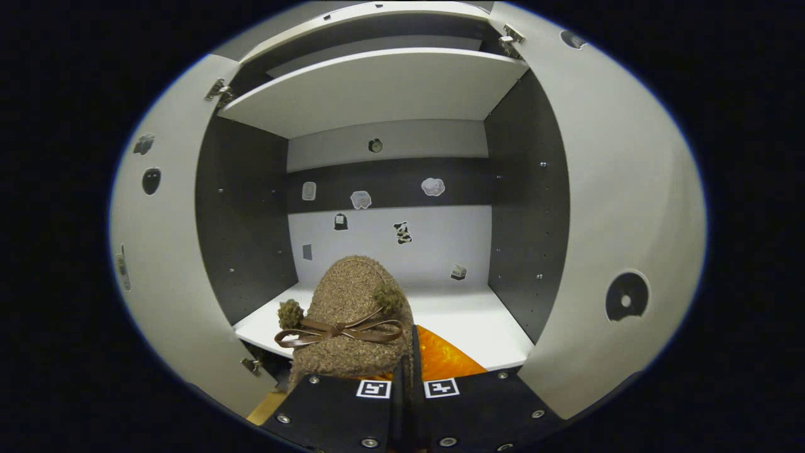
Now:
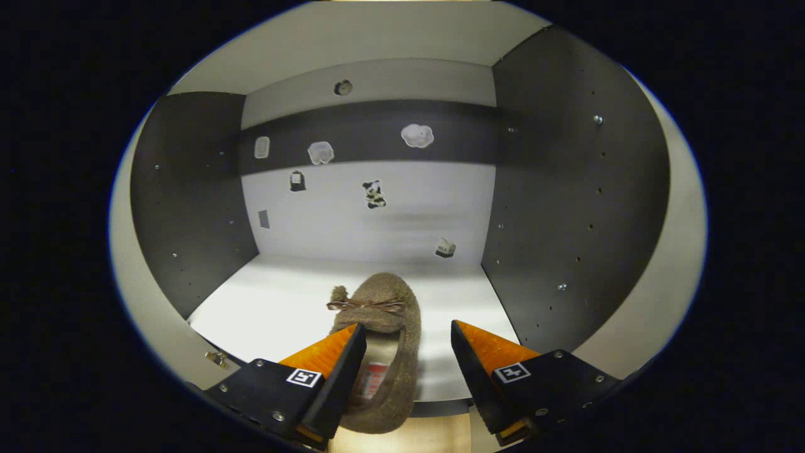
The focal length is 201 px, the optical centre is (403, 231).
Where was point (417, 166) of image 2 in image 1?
[434, 210]
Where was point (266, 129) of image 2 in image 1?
[313, 175]
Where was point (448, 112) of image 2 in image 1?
[454, 167]
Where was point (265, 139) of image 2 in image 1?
[312, 184]
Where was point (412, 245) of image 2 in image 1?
[433, 271]
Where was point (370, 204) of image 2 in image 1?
[399, 240]
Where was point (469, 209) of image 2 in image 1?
[475, 240]
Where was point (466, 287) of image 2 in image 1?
[476, 300]
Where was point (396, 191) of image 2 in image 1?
[419, 230]
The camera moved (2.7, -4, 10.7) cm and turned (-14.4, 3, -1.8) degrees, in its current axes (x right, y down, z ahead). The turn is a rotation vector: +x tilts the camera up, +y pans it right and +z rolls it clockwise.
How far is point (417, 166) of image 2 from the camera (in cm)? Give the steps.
Match in image 1: (434, 210)
Lens distortion: too large to triangulate
Depth by eye ~ 31.9 cm
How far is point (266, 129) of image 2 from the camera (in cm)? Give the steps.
Match in image 1: (313, 175)
Lens distortion: too large to triangulate
Depth by eye ~ 28.7 cm
